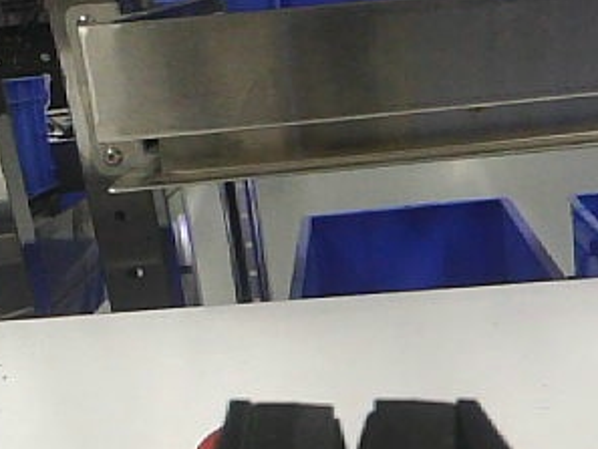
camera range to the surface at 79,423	52 cm
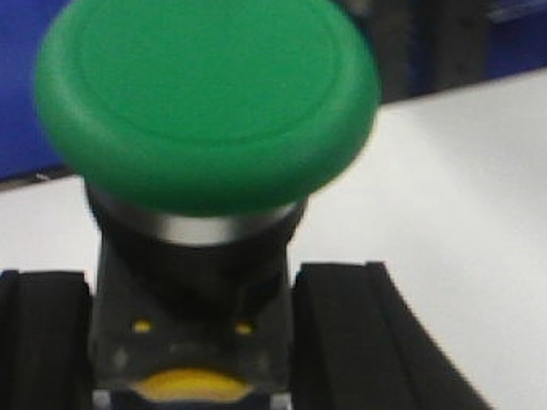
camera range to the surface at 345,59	8 cm
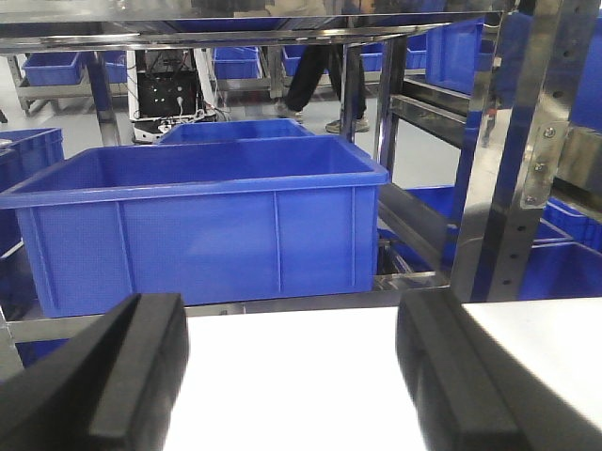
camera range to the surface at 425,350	9 cm
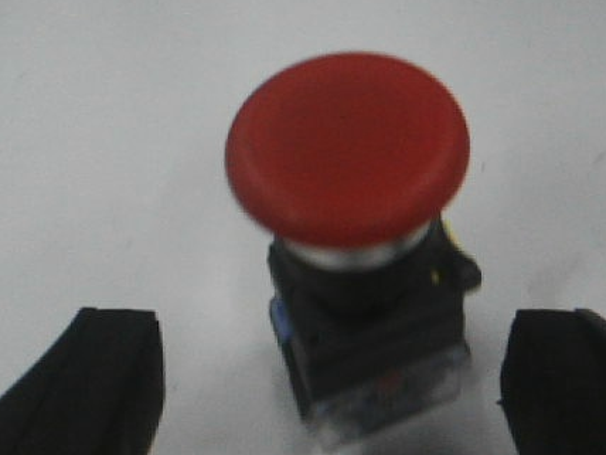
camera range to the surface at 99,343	10 cm
